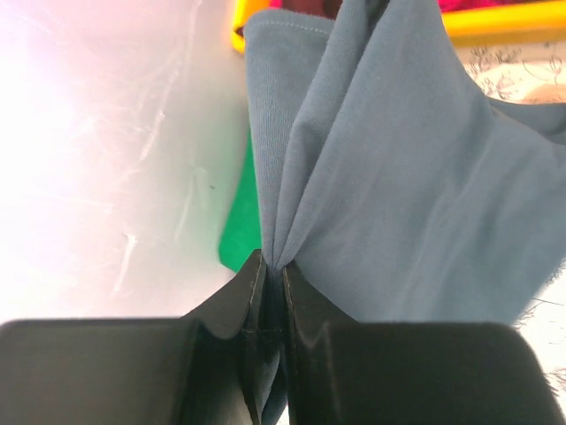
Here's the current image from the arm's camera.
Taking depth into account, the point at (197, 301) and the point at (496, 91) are fourteen inches apart.
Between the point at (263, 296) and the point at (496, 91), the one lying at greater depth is the point at (496, 91).
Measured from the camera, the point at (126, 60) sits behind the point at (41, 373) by ten inches.
